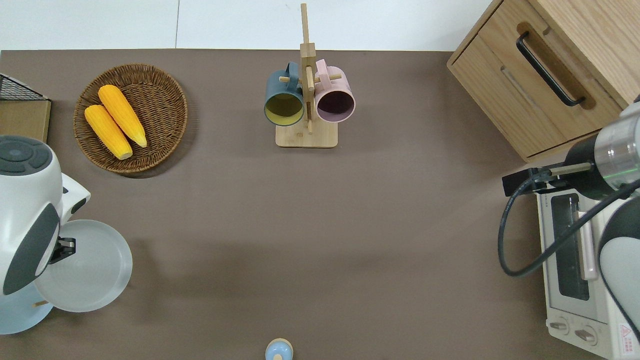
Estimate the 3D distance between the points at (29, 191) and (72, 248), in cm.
26.1
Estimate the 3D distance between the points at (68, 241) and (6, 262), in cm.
26.7
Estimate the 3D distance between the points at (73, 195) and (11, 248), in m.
0.184
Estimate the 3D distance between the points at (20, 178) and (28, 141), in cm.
5.6
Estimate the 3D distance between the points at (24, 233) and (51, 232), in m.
0.030
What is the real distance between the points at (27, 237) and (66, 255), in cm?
26.3
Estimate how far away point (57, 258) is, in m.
0.607
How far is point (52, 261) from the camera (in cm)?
61.0
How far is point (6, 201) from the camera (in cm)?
37.4
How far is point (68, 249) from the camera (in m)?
0.602
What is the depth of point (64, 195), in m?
0.530
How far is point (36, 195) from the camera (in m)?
0.399
